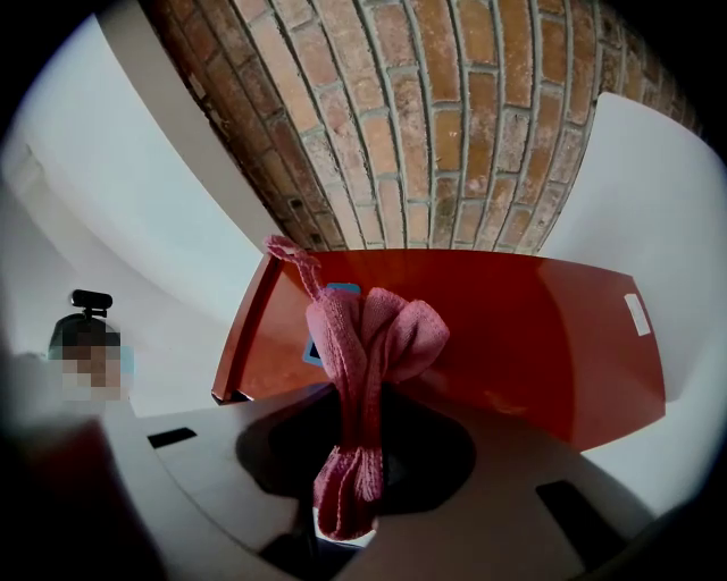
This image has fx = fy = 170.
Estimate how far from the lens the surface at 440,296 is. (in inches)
Roughly 5.6 inches.
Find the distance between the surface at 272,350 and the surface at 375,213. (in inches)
Roughly 14.4 inches.
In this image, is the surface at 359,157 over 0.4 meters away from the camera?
No.
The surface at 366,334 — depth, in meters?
Roughly 0.106 meters.
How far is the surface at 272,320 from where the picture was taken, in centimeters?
Roughly 17.4 centimeters.
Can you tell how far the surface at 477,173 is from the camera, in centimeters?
Roughly 23.8 centimeters.
